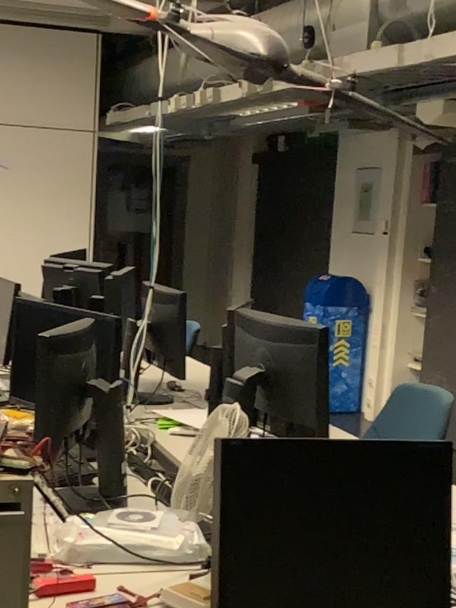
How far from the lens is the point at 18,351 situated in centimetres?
310

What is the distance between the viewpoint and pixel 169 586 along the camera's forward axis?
7.60 ft

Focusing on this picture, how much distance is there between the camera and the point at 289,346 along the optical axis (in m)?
3.17

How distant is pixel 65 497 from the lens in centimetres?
276

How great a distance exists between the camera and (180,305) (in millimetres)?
4725

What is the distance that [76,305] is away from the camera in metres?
3.88

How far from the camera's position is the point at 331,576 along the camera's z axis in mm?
1929

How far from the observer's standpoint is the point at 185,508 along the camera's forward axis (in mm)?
2748
